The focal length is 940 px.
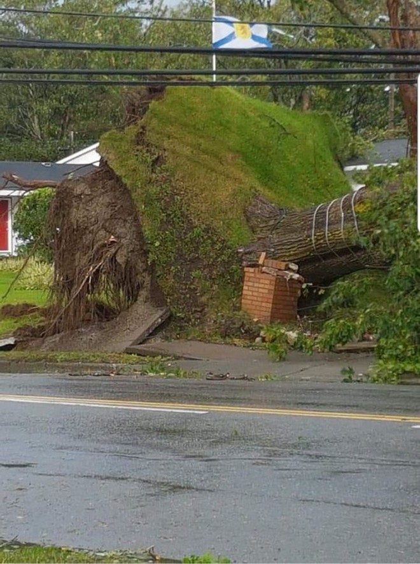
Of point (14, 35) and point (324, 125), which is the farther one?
point (14, 35)

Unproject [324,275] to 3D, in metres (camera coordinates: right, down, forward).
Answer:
(2.05, -0.11, 16.83)

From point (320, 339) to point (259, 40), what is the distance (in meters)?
12.0

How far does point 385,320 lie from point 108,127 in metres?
45.3

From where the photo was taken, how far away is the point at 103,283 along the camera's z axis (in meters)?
18.1

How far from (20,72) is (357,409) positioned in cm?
761

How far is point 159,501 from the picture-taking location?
678cm

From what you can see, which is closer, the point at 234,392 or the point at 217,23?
the point at 234,392

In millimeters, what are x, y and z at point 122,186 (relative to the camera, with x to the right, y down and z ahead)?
(-1696, -1850, 18234)

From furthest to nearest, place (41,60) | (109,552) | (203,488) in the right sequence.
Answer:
(41,60) → (203,488) → (109,552)

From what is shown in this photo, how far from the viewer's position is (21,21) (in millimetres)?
56094

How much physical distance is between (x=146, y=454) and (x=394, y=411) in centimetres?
310

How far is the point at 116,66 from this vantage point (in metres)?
43.6

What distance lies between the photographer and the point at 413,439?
334 inches

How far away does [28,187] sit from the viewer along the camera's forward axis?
756 inches

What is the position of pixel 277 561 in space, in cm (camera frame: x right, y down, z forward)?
(39, 159, 537)

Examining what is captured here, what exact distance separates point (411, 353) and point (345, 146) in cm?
988

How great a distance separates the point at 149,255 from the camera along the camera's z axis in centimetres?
1752

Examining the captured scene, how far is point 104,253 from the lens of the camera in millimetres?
17828

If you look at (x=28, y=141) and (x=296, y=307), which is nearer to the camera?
(x=296, y=307)

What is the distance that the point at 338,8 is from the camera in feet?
73.4

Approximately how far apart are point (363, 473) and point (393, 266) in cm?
677

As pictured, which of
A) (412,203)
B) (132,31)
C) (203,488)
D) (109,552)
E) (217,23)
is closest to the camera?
(109,552)
